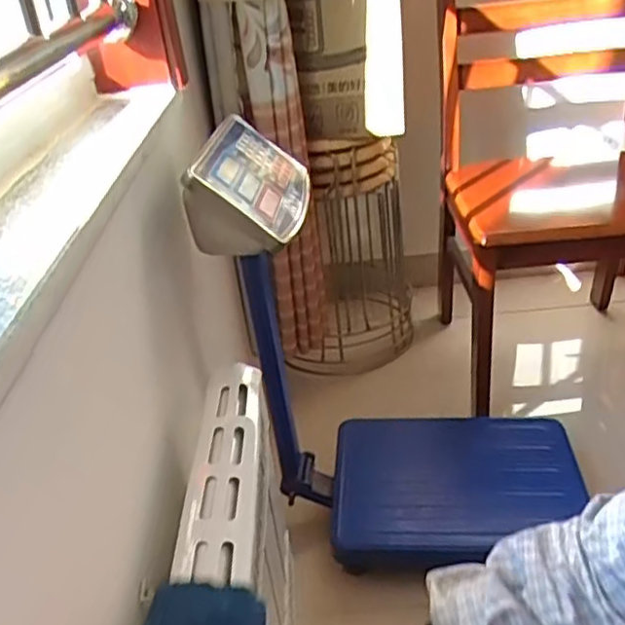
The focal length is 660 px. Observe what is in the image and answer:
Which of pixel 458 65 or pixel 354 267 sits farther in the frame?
pixel 354 267

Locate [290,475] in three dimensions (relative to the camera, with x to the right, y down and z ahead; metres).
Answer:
(-0.035, 0.265, 1.070)

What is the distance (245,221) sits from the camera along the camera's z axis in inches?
29.19

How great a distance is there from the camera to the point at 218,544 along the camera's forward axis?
51.9cm

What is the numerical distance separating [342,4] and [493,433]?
0.769 m

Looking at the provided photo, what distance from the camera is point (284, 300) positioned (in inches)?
50.47

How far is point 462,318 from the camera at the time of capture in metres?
1.662

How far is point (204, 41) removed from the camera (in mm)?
1079

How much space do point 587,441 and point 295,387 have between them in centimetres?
85.8

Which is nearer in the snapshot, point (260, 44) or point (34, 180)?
point (34, 180)

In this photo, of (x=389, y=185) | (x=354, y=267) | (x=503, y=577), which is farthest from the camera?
(x=354, y=267)

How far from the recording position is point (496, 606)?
34.7 centimetres

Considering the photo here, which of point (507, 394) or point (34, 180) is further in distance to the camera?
point (507, 394)

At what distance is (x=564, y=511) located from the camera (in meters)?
1.014

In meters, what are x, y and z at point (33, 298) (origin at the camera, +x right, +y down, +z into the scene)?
(-0.171, -0.009, 0.405)

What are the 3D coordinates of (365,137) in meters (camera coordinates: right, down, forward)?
(0.098, -0.322, 1.225)

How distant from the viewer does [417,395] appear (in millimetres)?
1538

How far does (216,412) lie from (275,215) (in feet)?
0.781

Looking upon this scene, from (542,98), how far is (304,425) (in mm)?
894

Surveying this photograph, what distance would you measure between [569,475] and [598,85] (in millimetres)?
881

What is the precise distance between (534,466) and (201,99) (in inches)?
32.21

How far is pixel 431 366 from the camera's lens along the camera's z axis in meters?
1.533

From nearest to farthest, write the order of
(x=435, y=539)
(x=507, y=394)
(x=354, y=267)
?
(x=435, y=539)
(x=354, y=267)
(x=507, y=394)
